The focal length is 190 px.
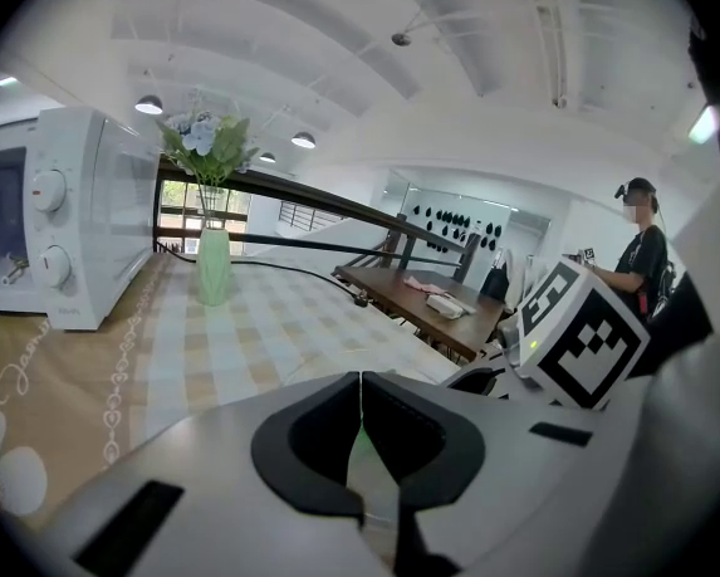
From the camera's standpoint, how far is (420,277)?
1.075 metres

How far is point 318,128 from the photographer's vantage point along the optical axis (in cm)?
401.3

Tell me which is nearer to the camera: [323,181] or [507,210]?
[507,210]

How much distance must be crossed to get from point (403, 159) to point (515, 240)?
117.85 inches

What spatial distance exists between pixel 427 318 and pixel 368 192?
3917mm

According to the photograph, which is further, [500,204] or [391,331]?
[500,204]

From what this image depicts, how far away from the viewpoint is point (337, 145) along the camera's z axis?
3953 mm

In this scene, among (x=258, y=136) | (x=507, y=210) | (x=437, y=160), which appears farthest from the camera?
(x=258, y=136)

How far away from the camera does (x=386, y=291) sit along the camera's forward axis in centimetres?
67.8

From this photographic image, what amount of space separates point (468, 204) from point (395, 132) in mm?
2227

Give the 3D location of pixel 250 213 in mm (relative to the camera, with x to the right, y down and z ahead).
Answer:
(-3484, -2392, 5341)

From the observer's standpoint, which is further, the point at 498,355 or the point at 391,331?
the point at 391,331

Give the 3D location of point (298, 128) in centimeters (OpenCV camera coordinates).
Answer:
(-162.4, -421.2, 399.8)

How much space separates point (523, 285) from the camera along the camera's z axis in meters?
1.153

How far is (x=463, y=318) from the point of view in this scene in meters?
0.625

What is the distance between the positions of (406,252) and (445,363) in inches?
43.65

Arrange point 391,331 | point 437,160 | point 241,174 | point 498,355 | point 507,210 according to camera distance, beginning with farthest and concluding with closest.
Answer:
point 507,210 > point 437,160 > point 241,174 > point 391,331 > point 498,355

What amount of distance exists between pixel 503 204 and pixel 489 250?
1091mm

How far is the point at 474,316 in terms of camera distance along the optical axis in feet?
2.276

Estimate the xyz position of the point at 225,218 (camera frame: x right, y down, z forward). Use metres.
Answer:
(-4.197, -2.179, 5.015)

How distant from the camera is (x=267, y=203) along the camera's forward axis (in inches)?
220.91

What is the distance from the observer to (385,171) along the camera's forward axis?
11.612 ft

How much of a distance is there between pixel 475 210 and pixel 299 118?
4.743 metres
